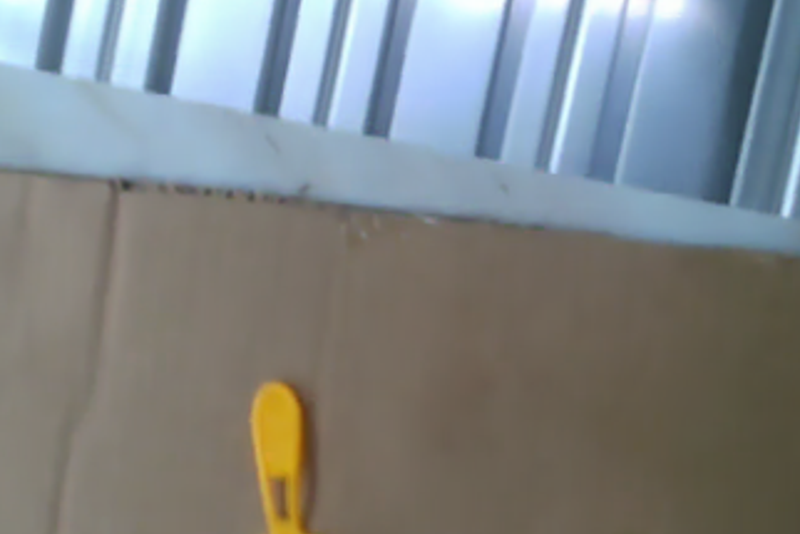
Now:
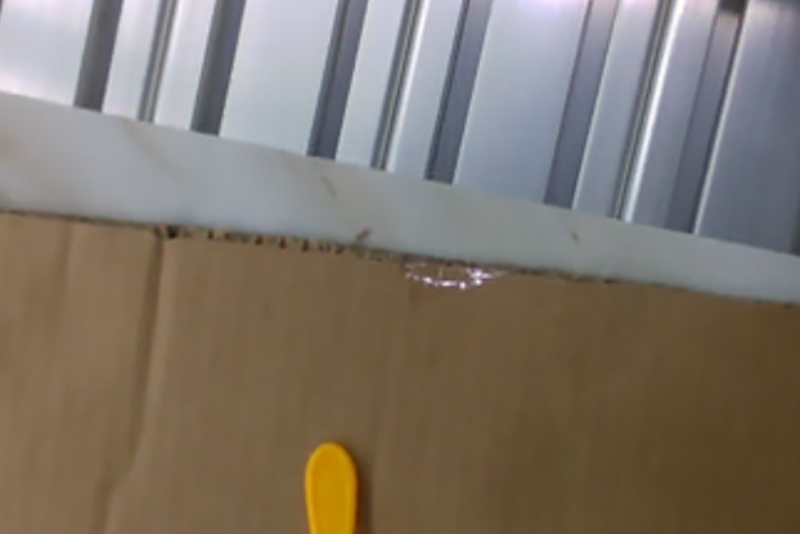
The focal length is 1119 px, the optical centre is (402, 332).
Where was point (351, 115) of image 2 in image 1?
[293, 76]
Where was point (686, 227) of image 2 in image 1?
[608, 177]
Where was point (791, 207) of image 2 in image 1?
[705, 157]
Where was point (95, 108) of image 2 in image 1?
[55, 70]
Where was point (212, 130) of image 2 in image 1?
[164, 89]
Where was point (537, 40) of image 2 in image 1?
[465, 6]
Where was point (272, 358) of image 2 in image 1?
[220, 303]
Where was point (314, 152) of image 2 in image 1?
[259, 110]
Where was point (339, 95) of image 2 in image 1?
[282, 58]
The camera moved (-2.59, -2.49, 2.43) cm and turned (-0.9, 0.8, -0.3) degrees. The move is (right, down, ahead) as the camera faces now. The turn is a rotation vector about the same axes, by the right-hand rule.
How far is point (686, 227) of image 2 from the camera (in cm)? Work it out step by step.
Same point in image 1: (608, 177)
Lens distortion: small
Corrected for the turn = (608, 177) rotated by (0.9, -0.8, 0.3) degrees = (593, 160)
Shift in x = 593 - 686 = -93 px
Pixels from centre = 593 - 402 = 191 px
Depth = (focal length × move right - pixels from centre × move ahead) / shift = (1119 × (-2.59) - 191 × 2.43) / (-93) = (-2898.21 - 464.13) / (-93) = -3362.34 / (-93) = 36.2 cm
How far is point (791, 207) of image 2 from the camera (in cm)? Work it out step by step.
Same point in image 1: (705, 157)
Lens distortion: small
Corrected for the turn = (705, 157) rotated by (0.9, -0.8, 0.3) degrees = (690, 141)
Shift in x = 690 - 791 = -101 px
Pixels from centre = 690 - 402 = 288 px
Depth = (focal length × move right - pixels from centre × move ahead) / shift = (1119 × (-2.59) - 288 × 2.43) / (-101) = (-2898.21 - 699.84) / (-101) = -3598.05 / (-101) = 35.6 cm
